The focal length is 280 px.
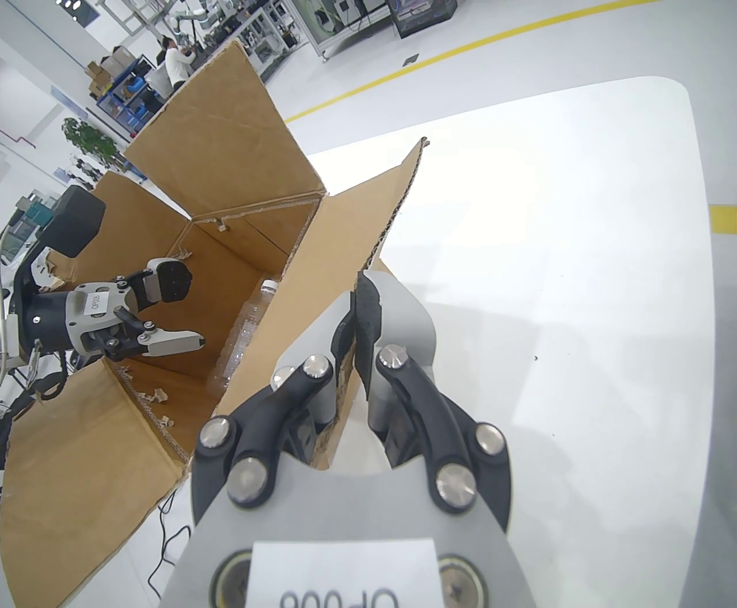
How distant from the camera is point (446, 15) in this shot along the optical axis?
2100 millimetres

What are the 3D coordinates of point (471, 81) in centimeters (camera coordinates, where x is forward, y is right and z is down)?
(155.4, 71.0, -130.0)

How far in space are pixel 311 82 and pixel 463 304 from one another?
381.6 cm

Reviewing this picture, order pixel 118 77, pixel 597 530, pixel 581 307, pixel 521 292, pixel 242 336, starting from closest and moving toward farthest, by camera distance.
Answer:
pixel 597 530, pixel 581 307, pixel 521 292, pixel 242 336, pixel 118 77

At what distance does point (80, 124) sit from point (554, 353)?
736.3 centimetres

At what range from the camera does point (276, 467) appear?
0.196ft

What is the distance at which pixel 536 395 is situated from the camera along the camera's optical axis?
226 mm

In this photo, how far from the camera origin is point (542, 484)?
0.20m

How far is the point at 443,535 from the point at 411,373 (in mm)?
36

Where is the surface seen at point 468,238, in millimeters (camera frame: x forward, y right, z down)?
(332, 141, -73)

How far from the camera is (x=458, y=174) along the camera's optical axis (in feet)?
1.28

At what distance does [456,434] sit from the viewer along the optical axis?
0.07 meters

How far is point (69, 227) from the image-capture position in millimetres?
208

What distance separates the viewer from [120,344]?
24.5 centimetres

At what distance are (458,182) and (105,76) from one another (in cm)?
680.2

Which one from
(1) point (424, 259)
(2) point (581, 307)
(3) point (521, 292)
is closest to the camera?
(2) point (581, 307)

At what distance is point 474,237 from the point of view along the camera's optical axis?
1.078ft

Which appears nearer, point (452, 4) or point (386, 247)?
point (386, 247)

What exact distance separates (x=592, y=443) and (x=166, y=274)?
45.0 cm

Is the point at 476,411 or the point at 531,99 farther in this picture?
the point at 531,99

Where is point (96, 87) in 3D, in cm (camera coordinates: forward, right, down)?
(431.3, -435.4, -361.6)

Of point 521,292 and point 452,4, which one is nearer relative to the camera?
point 521,292

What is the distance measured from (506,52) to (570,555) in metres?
2.28
